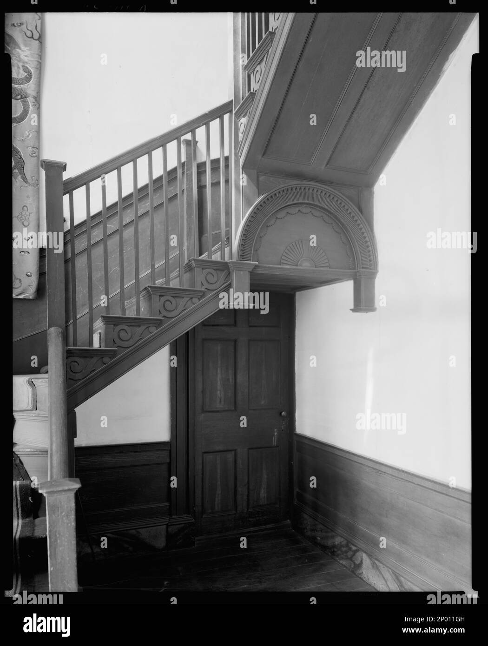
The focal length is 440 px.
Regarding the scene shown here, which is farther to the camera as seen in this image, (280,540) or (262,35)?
(280,540)

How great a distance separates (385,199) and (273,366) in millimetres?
1796

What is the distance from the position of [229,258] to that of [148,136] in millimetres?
1684

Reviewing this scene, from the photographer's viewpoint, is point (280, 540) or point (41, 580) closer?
point (41, 580)

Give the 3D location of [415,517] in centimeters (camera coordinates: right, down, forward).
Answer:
(104, 118, 266)

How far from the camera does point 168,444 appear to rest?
3.71 m

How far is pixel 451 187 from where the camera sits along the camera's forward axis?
2512 millimetres

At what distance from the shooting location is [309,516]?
3785 mm

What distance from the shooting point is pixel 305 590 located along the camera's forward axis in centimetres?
297

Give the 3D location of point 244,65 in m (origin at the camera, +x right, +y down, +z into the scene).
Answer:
(0.00, -1.73, 2.96)

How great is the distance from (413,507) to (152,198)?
2444 millimetres

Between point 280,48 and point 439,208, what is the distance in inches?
50.6

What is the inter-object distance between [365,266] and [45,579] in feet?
9.87

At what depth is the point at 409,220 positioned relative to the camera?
279 cm

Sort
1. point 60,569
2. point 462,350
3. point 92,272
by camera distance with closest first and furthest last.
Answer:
1. point 60,569
2. point 462,350
3. point 92,272

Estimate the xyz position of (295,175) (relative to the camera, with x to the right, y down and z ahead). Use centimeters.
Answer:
(35, -99, 294)

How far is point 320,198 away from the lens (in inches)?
116

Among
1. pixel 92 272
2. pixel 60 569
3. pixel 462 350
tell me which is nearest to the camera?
pixel 60 569

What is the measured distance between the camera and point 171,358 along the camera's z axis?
3.74 metres

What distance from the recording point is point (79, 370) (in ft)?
7.93

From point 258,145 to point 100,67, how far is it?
1889 millimetres

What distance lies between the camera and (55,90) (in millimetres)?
3498

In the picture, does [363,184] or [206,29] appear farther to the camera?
[206,29]
